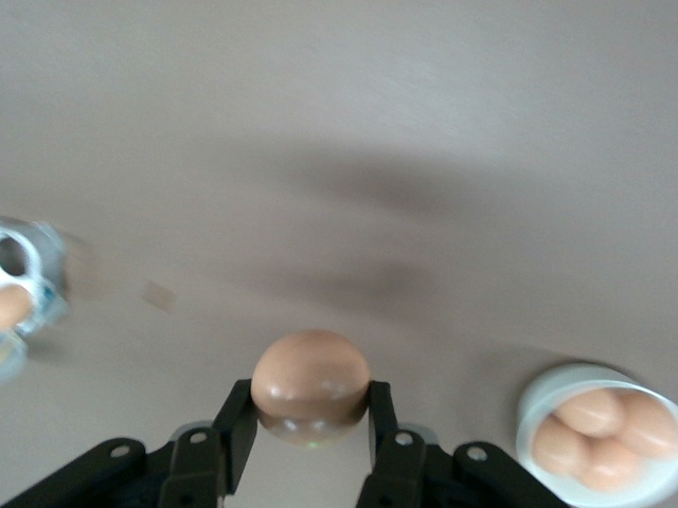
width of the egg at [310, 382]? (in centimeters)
4.1 centimeters.
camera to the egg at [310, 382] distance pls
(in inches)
5.4 inches.
